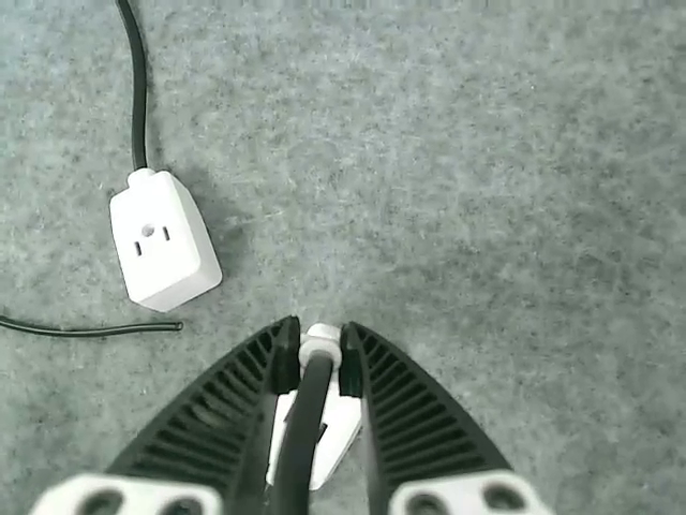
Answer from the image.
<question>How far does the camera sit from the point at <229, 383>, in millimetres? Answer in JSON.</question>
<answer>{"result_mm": 101}</answer>
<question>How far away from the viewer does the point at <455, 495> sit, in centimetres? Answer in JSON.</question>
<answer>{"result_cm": 7.3}</answer>
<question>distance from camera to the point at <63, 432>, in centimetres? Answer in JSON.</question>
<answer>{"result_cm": 20.8}</answer>
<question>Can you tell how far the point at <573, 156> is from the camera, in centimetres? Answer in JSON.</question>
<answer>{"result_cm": 17.8}</answer>
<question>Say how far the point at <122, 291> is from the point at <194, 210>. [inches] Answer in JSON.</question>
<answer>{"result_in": 2.1}</answer>
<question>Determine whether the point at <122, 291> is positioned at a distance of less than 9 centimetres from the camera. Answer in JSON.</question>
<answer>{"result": false}</answer>
